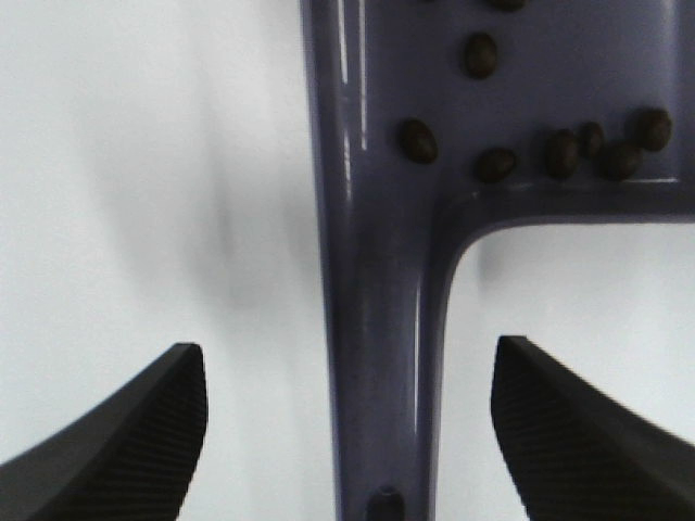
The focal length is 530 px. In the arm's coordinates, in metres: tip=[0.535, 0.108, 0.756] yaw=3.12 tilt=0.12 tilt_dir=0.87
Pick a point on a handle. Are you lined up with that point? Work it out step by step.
Handle: at (375, 359)
Spot straight below the gripper: (351, 311)
Gap right in the image: about 0.007 m
Gap up in the image: about -0.015 m
Image right, in the arm's axes = (cos(yaw), sin(yaw)) = (cos(3.12), sin(3.12)) = (-1.000, 0.022)
Image up, in the arm's axes = (-sin(yaw), cos(yaw)) = (-0.022, -1.000)
Move = gap right * image right + gap up * image up = 0.007 * (-1.000, 0.022) + (-0.015) * (-0.022, -1.000) = (-0.007, 0.015) m
New position = tip + move = (0.535, 0.108) + (-0.007, 0.015) = (0.528, 0.123) m
Length of the move = sqrt((-0.007)^2 + 0.015^2) = 0.017 m
Lined up (within 0.02 m)? 0.017 < 0.02, so yes
